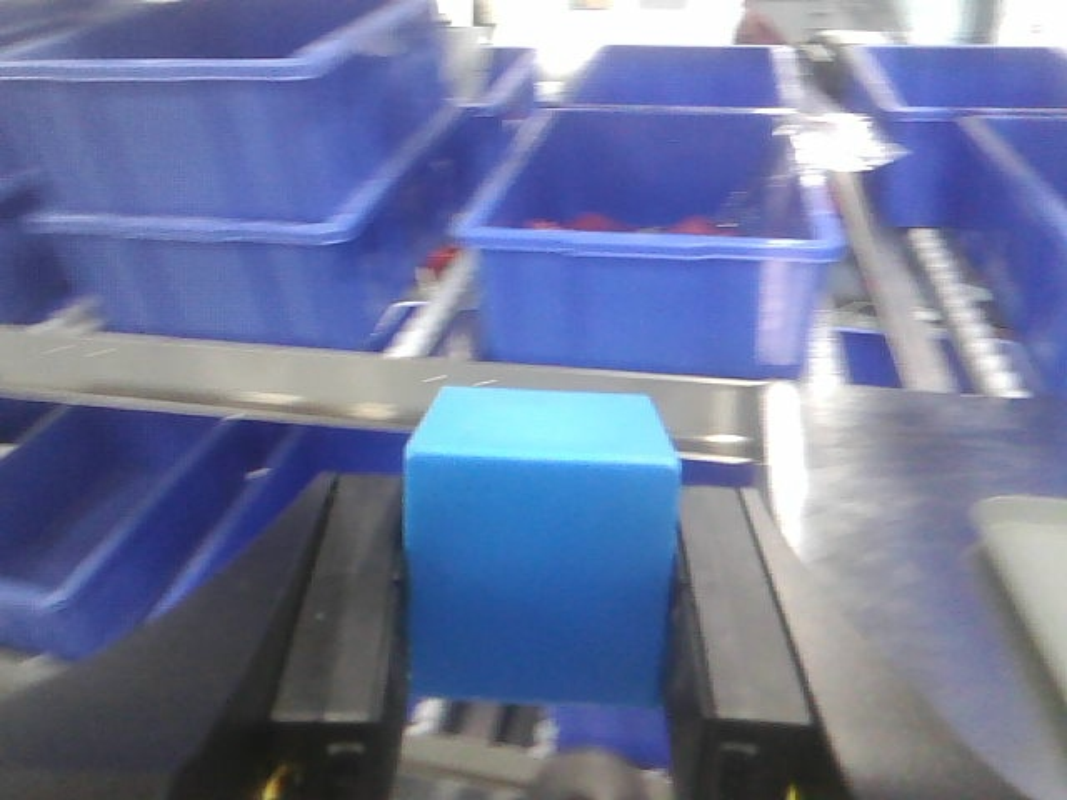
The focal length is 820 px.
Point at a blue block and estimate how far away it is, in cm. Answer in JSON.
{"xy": [542, 492], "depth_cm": 10.2}
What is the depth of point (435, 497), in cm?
10.4
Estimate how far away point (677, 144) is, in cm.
116.6
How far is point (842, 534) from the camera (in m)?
0.561
